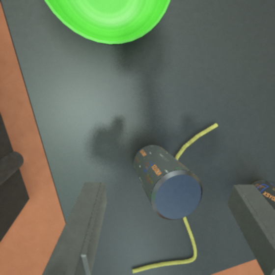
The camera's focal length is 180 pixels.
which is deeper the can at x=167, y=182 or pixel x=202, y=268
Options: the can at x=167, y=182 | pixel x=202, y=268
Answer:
pixel x=202, y=268
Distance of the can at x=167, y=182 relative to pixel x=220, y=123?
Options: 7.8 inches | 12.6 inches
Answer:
7.8 inches
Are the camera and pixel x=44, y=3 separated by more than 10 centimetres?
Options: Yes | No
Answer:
Yes
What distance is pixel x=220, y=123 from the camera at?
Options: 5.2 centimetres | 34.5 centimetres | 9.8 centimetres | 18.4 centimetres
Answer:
34.5 centimetres
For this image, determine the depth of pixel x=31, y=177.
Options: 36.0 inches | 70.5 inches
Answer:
36.0 inches
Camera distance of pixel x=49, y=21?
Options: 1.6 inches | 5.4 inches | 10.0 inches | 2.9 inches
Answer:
10.0 inches
